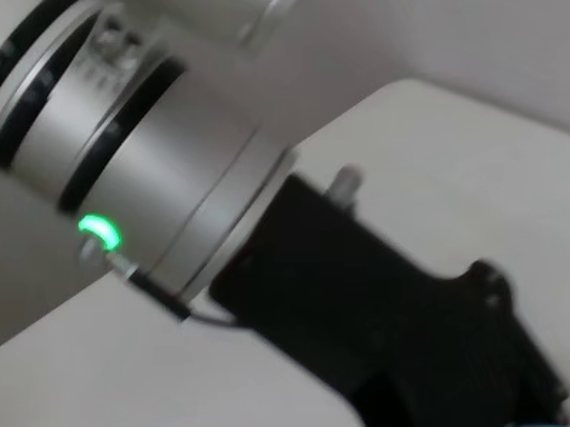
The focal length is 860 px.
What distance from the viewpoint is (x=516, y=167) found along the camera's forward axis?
1.895 ft

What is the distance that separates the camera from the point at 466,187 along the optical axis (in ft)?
1.906

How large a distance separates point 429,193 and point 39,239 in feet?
2.800

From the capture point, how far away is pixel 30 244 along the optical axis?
4.299 ft

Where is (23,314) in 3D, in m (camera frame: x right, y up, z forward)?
(-0.422, -0.163, 1.409)

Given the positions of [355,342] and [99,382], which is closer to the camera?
[355,342]

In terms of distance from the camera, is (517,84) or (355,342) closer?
(355,342)

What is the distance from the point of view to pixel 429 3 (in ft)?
1.985

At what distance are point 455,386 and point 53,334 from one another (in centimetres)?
45.3

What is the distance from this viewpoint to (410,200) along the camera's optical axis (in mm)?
597

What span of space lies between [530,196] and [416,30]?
6.58 inches

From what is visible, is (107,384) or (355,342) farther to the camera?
(107,384)

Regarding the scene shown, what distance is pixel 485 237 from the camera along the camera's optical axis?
538mm

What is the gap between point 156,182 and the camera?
0.868 feet

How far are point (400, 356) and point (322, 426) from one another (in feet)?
0.786

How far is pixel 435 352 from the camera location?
0.278 meters

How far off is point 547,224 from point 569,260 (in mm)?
35

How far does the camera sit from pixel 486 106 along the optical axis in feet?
2.092

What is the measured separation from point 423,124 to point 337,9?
131 mm

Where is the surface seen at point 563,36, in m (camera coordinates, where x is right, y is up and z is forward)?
(0.168, 0.107, 0.523)

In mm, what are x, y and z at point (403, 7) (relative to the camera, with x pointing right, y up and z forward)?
(87, 152, 634)
